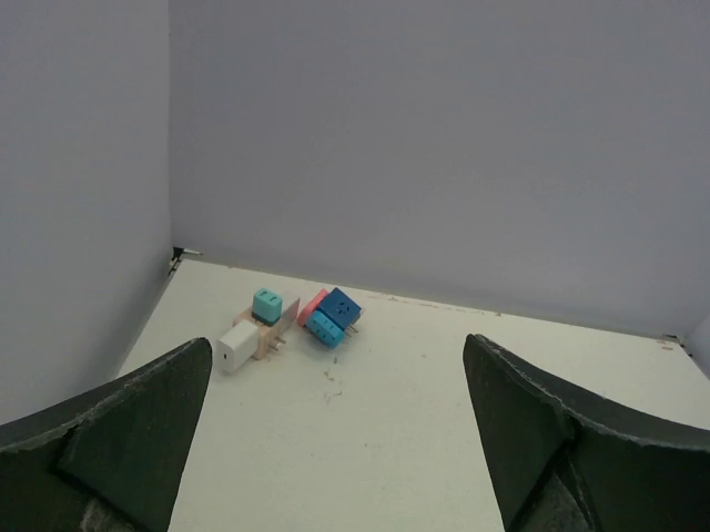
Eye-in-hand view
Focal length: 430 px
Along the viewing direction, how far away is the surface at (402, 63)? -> 0.673 m
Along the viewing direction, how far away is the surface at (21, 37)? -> 0.363 m
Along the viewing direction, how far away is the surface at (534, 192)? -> 0.803 m
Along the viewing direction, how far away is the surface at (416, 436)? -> 0.629 m
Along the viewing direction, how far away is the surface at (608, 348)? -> 0.907 m
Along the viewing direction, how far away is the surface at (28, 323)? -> 0.441 m
